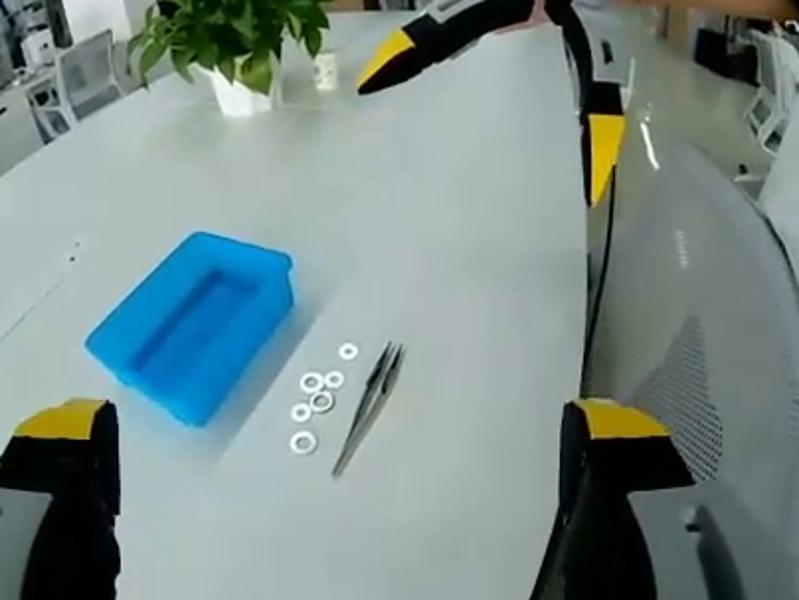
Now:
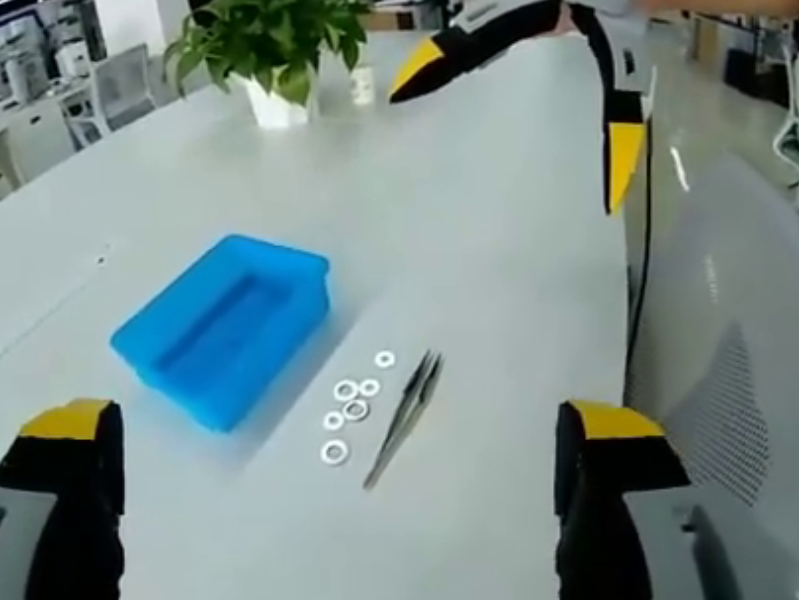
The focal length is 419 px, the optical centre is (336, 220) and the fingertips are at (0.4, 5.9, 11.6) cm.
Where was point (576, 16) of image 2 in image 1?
[550, 7]
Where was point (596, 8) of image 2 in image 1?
[572, 0]
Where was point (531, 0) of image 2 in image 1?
out of view
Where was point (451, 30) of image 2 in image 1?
[422, 20]
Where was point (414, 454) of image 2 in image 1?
[378, 443]
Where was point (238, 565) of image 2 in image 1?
[220, 553]
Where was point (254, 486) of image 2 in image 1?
[229, 478]
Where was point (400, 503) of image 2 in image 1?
[367, 492]
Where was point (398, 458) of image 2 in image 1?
[364, 447]
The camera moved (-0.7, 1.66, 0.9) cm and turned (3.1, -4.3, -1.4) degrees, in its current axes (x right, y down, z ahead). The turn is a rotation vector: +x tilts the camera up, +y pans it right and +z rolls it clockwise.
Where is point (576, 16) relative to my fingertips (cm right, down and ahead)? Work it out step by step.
In image 1: (550, 7)
Lens distortion: too large to triangulate
Depth by eye ≈ 21.7 cm
Right of the camera ≈ 15.7 cm
Down from the camera ≈ -13.3 cm
Offset = (right, down, depth) - fingertips = (15.7, -13.3, 21.7) - (0.4, 5.9, 11.6) = (15.3, -19.2, 10.1) cm
Between the fingers? no
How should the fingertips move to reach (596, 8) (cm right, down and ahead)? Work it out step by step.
In image 1: (572, 0)
Lens distortion: too large to triangulate
Depth by eye ≈ 19.4 cm
Right of the camera ≈ 15.8 cm
Down from the camera ≈ -12.8 cm
Offset = (right, down, depth) - fingertips = (15.8, -12.8, 19.4) - (0.4, 5.9, 11.6) = (15.4, -18.7, 7.8) cm
Between the fingers? no
